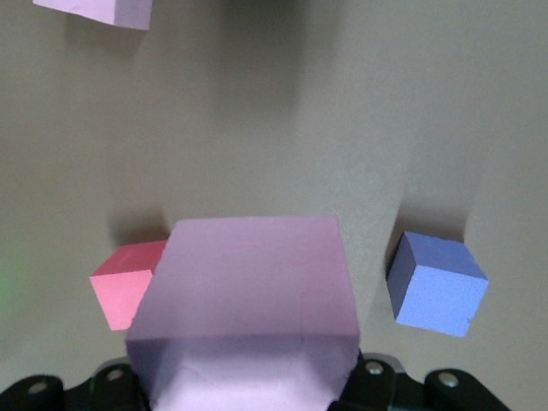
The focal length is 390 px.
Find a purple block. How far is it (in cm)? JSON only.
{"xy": [436, 280], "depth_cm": 31.1}
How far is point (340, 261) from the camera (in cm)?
13.8
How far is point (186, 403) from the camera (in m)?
0.115
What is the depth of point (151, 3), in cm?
31.6
